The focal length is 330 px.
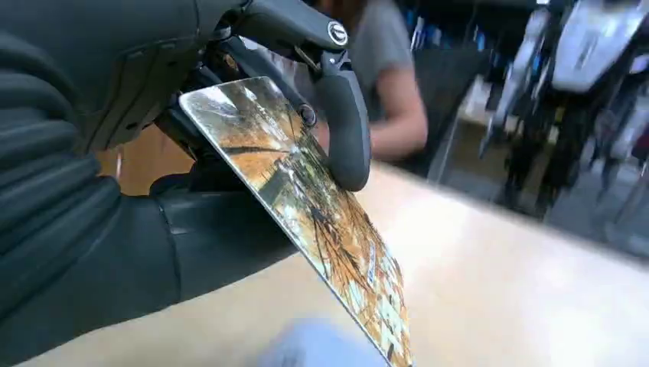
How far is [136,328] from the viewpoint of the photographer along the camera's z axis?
171mm

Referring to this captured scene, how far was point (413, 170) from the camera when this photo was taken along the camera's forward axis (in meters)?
0.794
